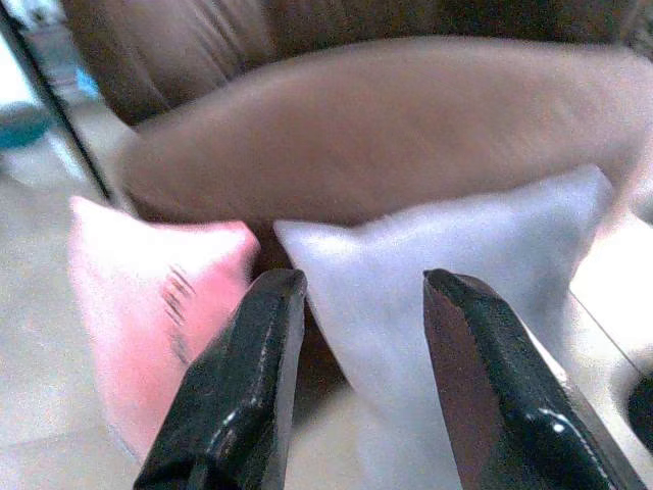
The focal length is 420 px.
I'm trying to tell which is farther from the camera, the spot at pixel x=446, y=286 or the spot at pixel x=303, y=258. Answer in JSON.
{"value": "spot at pixel x=303, y=258"}

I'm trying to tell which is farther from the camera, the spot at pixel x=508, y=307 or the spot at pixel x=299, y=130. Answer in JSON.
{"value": "spot at pixel x=299, y=130"}

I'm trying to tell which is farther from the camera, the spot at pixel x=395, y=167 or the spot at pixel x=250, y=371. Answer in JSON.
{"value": "spot at pixel x=395, y=167"}

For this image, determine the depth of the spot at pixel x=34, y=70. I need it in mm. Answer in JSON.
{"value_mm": 992}

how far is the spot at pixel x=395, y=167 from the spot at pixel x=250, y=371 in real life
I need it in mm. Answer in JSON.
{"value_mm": 375}

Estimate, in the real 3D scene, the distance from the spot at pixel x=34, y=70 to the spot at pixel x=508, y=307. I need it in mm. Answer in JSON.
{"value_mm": 1260}

